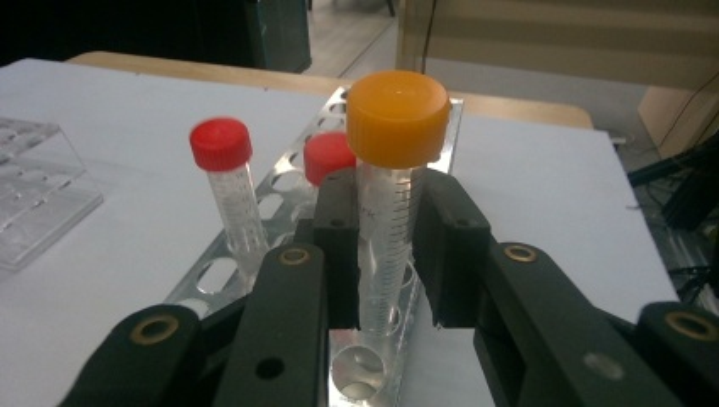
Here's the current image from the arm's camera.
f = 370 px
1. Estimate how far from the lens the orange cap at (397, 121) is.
Roughly 0.060 m from the viewpoint.
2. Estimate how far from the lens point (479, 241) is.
Roughly 0.076 m from the viewpoint.
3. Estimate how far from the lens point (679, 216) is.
Roughly 1.230 m from the viewpoint.
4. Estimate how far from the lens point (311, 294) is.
Roughly 0.063 m from the viewpoint.
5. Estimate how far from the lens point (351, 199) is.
Roughly 0.086 m from the viewpoint.
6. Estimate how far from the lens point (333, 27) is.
Roughly 2.990 m from the viewpoint.
